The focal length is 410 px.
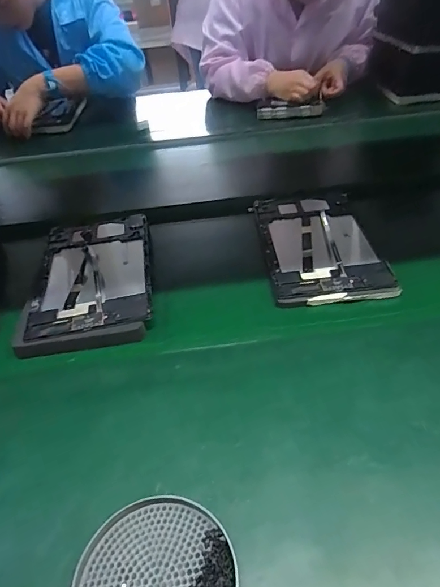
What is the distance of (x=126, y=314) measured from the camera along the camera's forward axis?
48.4 centimetres

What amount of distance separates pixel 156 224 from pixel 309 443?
448 mm

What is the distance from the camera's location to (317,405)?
394 millimetres

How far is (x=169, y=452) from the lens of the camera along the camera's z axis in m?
0.373

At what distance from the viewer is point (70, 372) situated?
1.501 ft

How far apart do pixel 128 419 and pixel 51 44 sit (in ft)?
3.739

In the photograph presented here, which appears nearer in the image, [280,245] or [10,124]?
[280,245]

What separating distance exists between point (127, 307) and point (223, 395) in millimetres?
163

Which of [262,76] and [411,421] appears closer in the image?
[411,421]

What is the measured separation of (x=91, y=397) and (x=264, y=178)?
2.111ft

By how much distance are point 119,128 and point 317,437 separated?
920 mm

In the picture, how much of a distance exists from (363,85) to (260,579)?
114.4 cm

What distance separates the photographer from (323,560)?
295 mm

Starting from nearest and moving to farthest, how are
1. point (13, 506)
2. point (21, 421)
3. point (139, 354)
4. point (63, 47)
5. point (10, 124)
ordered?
1. point (13, 506)
2. point (21, 421)
3. point (139, 354)
4. point (10, 124)
5. point (63, 47)

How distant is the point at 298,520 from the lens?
31.8 cm

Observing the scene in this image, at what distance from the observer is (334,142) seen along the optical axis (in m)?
0.880

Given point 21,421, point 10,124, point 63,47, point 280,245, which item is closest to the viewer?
point 21,421

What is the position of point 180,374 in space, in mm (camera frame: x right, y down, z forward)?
(-42, 86, 440)

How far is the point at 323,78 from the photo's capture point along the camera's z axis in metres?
1.020

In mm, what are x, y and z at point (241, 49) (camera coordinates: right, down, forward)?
(58, -665, 1121)

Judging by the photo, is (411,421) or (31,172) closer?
(411,421)

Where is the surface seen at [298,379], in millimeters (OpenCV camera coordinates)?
(79, 87, 417)

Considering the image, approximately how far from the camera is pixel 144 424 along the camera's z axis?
0.396m
